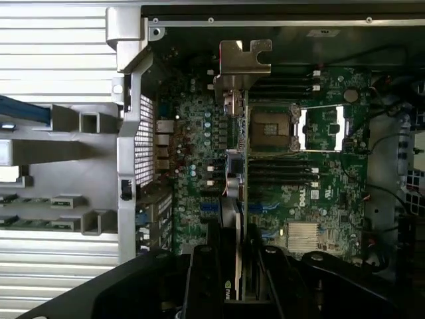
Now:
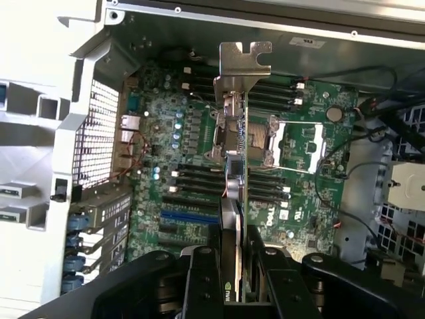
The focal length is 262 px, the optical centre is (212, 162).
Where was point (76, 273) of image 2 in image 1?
hidden
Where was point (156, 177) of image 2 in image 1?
[193, 174]
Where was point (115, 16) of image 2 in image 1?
[156, 32]
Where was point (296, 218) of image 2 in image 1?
[326, 196]
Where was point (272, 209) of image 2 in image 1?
[303, 191]
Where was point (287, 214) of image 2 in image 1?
[318, 194]
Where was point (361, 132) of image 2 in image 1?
[378, 109]
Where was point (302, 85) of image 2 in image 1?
[318, 72]
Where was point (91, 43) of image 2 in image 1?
[138, 59]
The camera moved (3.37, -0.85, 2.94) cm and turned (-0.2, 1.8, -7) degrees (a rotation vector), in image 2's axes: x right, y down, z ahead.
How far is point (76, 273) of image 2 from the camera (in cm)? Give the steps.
In image 1: hidden, so can't triangulate
Estimated depth ≈ 25.5 cm
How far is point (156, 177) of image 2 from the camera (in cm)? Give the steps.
In image 1: (193, 174)
Lens distortion: small
With the camera's turn undone = (193, 174) rotated by (0.2, -1.8, 7) degrees = (183, 170)
Shift in x = 183 - 156 = 27 px
Pixels from centre = 183 - 212 = -29 px
Depth = (focal length * move right - pixels from centre * move ahead) / shift = (262 * 3.37 - (-29) * 2.94) / 27 = (882.94 - (-85.26)) / 27 = 968.2 / 27 = 35.9 cm
